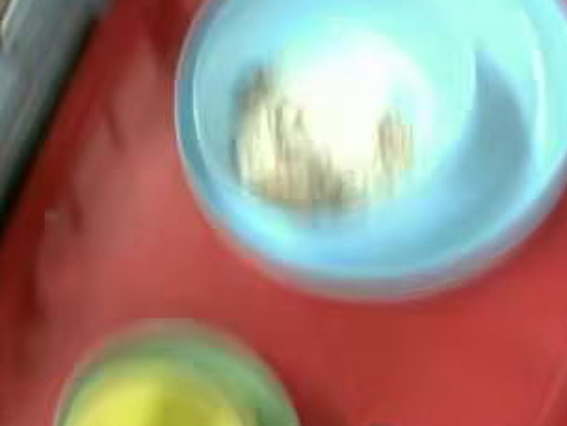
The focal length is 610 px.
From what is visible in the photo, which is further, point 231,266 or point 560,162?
point 231,266

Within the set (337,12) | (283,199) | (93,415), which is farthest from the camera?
(337,12)

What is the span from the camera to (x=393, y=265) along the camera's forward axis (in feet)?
0.978

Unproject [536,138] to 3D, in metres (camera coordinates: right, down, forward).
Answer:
(0.111, -0.033, 0.300)

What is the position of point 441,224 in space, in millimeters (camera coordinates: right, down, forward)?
(71, 6, 303)

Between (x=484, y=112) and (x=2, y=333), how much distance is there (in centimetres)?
28.5

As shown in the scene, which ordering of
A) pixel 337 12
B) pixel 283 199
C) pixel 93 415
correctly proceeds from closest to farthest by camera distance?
pixel 93 415 < pixel 283 199 < pixel 337 12

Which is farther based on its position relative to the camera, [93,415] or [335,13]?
[335,13]

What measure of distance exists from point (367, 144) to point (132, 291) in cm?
14.5

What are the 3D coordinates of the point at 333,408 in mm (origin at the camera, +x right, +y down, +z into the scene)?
(23, 96, 305)

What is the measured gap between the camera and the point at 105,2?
0.337m

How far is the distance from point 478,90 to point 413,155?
0.044m

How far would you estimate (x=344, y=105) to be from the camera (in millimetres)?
312

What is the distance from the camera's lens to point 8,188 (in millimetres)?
321

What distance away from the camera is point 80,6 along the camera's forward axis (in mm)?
321

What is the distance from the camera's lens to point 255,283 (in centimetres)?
31.8

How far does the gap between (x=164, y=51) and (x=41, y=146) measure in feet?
0.295

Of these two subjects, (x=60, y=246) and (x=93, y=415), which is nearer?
(x=93, y=415)

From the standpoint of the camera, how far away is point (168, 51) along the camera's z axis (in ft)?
1.129

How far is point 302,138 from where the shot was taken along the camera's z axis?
12.20 inches

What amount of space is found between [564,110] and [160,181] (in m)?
0.194

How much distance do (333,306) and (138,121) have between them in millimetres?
149

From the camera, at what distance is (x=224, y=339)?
0.316 meters
